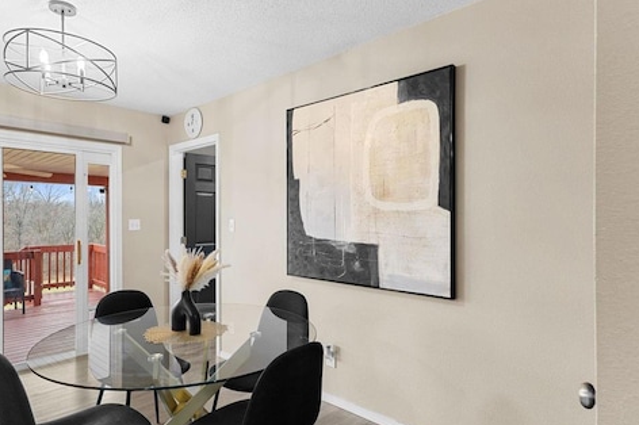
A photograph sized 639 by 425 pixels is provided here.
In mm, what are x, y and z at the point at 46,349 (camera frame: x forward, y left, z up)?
(1985, 1399, -701)

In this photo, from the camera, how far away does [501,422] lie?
2.12 m

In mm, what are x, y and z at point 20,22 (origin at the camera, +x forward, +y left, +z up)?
(2234, 1771, 1128)

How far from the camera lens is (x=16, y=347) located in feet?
11.2

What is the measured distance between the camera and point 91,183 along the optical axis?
3.88 m

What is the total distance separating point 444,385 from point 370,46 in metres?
2.15

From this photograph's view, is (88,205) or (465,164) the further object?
(88,205)

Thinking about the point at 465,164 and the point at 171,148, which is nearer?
the point at 465,164

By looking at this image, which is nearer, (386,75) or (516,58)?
(516,58)

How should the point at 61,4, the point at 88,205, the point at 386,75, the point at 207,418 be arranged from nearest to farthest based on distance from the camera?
1. the point at 207,418
2. the point at 61,4
3. the point at 386,75
4. the point at 88,205

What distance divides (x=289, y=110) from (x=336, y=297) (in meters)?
1.50

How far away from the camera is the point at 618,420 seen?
0.56m

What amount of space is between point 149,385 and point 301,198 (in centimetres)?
176

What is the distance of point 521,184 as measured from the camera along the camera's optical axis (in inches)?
80.8

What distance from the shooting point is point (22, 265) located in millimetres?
3460

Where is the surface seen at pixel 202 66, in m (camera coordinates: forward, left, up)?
(3.02, 0.92, 1.14)

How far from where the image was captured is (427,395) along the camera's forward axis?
2.39 meters

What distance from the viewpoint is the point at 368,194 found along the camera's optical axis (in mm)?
2608

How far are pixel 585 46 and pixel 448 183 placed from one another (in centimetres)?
87

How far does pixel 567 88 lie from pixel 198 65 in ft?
7.97

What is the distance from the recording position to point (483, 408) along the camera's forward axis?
7.14 feet

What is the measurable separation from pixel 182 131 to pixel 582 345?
12.8ft

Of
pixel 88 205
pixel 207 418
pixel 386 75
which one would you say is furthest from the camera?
pixel 88 205
